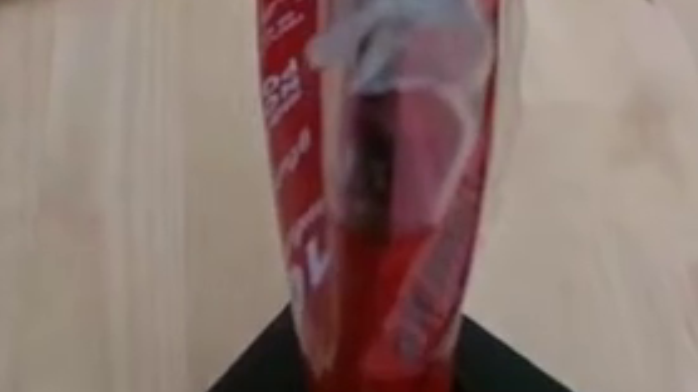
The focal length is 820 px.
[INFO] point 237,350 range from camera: 0.226 metres.
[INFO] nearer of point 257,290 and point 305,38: Point 305,38.
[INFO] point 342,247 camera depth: 0.071 metres.
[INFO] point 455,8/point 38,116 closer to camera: Point 455,8.
